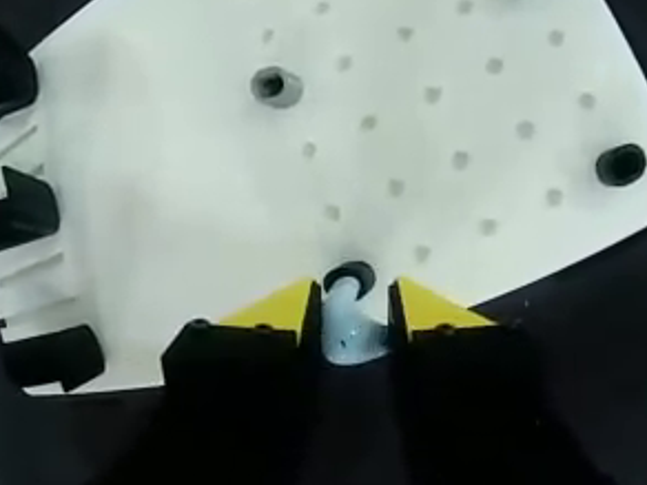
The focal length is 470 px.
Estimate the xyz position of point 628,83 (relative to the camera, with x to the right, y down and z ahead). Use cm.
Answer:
(8.6, -4.0, 10.6)

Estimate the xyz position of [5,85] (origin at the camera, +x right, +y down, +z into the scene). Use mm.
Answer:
(-140, -56, 161)

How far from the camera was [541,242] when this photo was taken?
0.120 meters

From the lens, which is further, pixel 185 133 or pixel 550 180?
pixel 185 133

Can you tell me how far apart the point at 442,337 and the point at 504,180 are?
48mm

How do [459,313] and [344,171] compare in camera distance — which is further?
[344,171]

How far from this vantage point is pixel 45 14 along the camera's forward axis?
0.185m

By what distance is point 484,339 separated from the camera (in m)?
0.101

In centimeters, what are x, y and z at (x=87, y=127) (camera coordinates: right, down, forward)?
(-9.7, -4.1, 17.0)

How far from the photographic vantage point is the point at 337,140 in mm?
135

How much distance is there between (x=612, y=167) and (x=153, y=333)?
0.524 feet

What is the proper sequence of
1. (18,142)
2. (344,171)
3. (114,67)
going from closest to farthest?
(344,171), (114,67), (18,142)

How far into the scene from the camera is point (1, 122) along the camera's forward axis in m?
0.193

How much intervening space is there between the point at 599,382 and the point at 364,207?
9.2cm

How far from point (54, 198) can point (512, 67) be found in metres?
0.180

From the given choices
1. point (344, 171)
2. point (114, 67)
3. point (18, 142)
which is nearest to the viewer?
point (344, 171)

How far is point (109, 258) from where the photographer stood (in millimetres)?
170

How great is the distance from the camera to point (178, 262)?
15.9 centimetres

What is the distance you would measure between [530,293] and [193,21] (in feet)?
0.469

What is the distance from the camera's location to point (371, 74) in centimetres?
13.0

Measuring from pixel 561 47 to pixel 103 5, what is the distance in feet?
0.579

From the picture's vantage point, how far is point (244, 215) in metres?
0.148

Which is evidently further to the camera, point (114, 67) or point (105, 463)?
point (105, 463)
